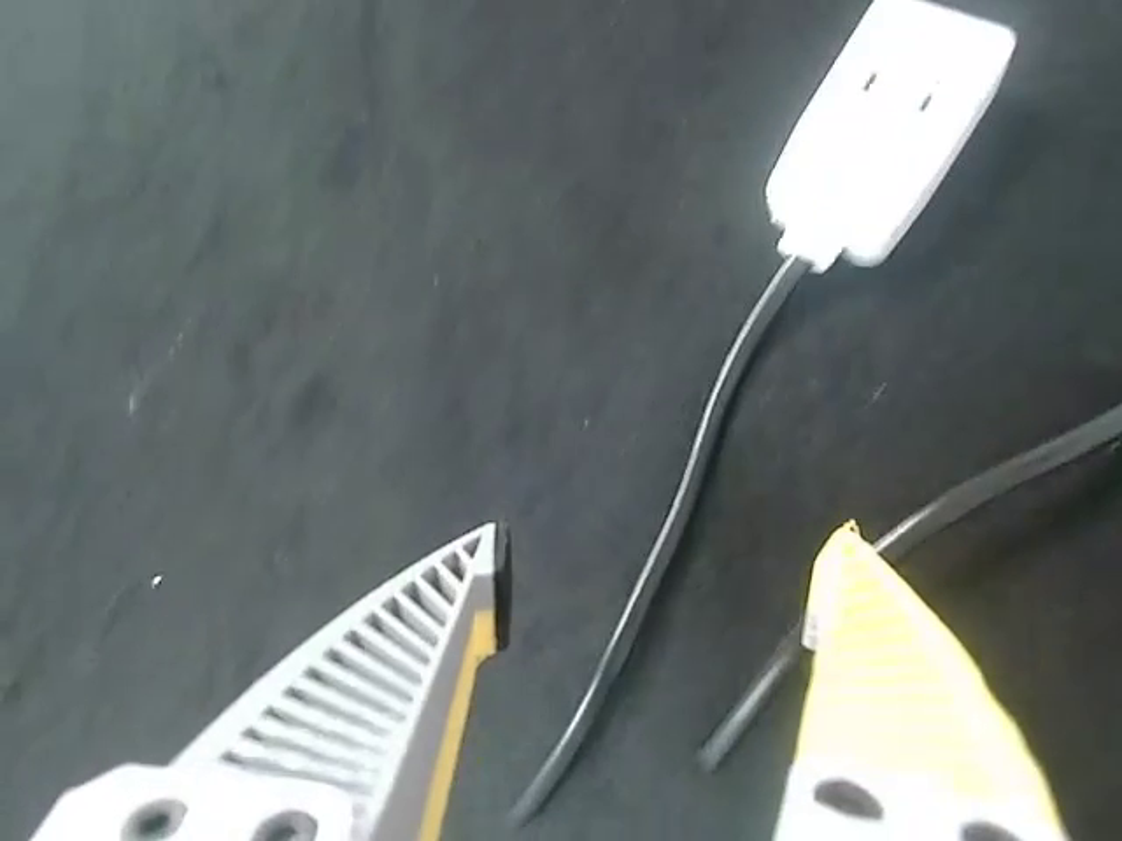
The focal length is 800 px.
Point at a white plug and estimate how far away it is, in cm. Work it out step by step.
Position in the image: (889, 118)
Opposite edges: (817, 92), (945, 172)
Size in the image = sqrt((945 - 817)^2 + (172 - 92)^2) = 151 px
Actual size: about 3.1 cm
Distance from the camera = focal length * actual size / size in the image = 800 * 3.1 / 151 = 16.4 cm
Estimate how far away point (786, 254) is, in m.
0.184
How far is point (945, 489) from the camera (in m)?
0.164
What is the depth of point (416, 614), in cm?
10.2
